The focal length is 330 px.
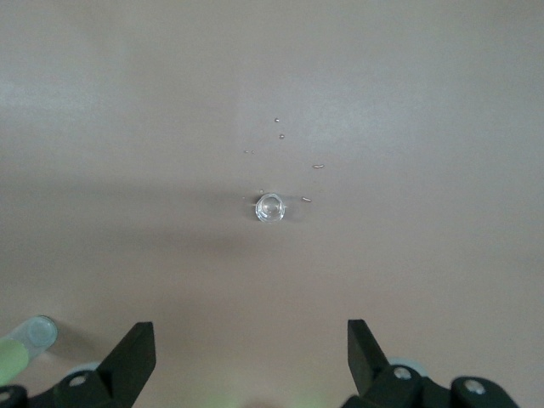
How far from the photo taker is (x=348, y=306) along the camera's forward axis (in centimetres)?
67.7

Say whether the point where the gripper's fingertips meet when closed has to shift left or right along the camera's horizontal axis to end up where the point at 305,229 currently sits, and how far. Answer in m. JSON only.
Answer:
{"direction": "right", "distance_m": 0.073}

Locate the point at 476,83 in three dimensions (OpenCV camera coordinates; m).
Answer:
(0.377, -0.226, 0.606)

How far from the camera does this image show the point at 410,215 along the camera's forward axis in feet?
2.119

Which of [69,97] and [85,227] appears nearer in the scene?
[69,97]

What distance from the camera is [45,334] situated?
66.1 cm

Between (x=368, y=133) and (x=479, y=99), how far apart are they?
0.712 ft

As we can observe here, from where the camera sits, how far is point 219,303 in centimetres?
67.6

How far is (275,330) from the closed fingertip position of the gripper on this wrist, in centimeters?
56.0

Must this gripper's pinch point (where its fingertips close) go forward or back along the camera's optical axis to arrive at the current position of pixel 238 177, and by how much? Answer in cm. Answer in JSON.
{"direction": "forward", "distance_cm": 47.0}

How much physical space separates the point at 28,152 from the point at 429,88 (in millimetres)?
773

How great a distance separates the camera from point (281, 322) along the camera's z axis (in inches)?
26.91

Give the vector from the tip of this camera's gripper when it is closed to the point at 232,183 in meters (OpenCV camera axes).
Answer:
(-0.069, -0.102, 0.472)

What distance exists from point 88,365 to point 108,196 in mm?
375

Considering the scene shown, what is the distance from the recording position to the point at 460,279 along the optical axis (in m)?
0.666

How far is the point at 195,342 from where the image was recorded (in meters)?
0.691

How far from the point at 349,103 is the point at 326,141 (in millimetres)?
81

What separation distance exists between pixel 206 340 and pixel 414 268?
45.5cm

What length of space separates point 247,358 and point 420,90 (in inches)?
25.10

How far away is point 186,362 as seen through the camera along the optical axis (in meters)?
0.699

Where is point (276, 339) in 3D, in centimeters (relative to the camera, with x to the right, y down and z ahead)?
(0.6, 28.2, 69.0)

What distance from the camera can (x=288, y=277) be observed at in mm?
667

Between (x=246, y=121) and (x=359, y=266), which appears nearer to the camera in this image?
(x=246, y=121)

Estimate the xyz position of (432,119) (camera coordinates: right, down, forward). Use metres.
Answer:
(0.298, -0.162, 0.616)
